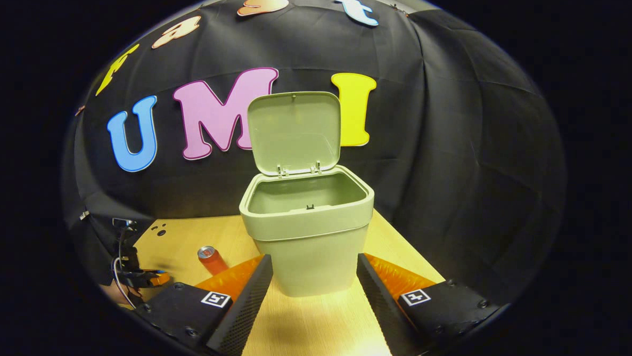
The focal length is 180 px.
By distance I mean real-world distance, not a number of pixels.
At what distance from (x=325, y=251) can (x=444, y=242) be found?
67.2 cm

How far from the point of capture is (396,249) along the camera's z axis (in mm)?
438

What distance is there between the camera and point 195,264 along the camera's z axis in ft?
1.252

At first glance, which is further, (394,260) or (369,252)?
(369,252)

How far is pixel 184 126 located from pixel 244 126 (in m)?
0.217

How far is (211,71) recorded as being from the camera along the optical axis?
34.9cm

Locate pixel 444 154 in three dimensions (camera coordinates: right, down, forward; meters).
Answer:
(0.508, -0.113, 0.527)

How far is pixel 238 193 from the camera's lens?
23.78 inches

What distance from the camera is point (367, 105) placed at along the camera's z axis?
0.529 metres

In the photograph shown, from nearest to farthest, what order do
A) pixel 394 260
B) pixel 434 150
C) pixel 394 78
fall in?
pixel 394 260
pixel 394 78
pixel 434 150

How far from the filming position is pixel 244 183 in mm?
584

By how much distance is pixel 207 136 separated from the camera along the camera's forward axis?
45.3 centimetres

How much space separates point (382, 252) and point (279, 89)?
0.637 meters

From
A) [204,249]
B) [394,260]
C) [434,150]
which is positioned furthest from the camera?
[434,150]

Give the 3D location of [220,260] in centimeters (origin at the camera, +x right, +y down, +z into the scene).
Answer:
(-24.7, 23.7, 33.7)

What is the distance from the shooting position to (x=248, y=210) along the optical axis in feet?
0.721

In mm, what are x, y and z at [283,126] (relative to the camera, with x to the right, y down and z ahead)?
(-66, -121, 331)

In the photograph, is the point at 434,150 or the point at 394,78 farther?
the point at 434,150

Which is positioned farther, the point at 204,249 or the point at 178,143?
the point at 178,143

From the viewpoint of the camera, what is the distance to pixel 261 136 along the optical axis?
331mm

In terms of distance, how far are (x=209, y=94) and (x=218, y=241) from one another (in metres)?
0.578

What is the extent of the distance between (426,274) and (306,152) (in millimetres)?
480

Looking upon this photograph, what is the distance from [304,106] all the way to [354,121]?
28.7 cm
